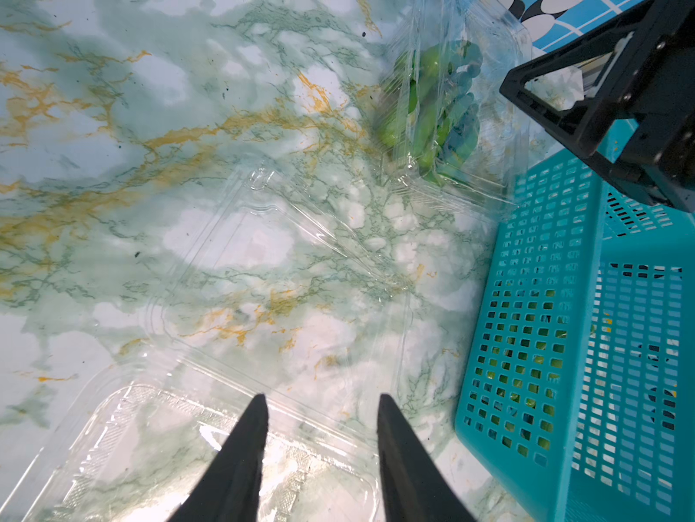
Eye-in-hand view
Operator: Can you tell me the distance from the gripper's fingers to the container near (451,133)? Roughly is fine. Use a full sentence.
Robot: Right now, the container near (451,133) is 25 centimeters from the gripper tips.
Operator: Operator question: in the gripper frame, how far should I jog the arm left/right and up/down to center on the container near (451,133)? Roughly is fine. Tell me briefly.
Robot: You'd move 12 centimeters to the right and 5 centimeters up.
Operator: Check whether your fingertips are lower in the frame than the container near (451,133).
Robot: Yes.
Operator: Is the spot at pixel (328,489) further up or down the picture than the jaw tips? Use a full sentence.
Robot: The spot at pixel (328,489) is further down in the picture.
